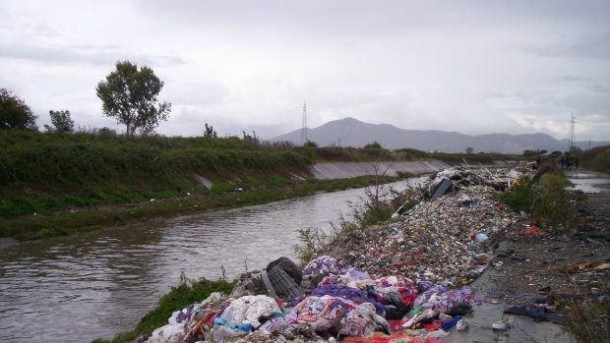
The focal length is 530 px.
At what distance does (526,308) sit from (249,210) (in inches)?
774

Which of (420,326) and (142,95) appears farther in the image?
(142,95)

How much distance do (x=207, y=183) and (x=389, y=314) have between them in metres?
24.6

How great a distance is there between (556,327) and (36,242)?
1507 centimetres

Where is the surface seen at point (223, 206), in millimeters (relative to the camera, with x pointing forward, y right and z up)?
(25938, -3967, -1731)

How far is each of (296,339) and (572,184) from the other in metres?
26.4

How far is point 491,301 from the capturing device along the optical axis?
670cm

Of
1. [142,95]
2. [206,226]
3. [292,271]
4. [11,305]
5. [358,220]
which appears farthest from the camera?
[142,95]

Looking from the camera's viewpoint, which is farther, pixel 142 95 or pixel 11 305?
pixel 142 95

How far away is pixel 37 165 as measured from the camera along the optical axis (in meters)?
21.3

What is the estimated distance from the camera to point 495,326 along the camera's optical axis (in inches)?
226

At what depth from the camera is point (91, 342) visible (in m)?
7.85

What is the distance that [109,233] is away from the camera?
59.2 ft

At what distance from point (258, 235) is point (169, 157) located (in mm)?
13386

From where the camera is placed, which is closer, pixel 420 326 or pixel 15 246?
pixel 420 326

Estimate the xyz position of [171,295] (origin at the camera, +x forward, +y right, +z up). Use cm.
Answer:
(884, -222, -206)

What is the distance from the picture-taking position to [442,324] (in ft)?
19.6

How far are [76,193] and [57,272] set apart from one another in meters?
10.2

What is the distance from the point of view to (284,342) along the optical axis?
526cm

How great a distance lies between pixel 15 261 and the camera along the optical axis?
13594 millimetres

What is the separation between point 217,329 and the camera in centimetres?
586

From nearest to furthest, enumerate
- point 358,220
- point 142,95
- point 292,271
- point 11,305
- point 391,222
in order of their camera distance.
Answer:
point 292,271, point 11,305, point 391,222, point 358,220, point 142,95

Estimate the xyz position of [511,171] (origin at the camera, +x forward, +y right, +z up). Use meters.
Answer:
(20.41, 7.93, 0.00)
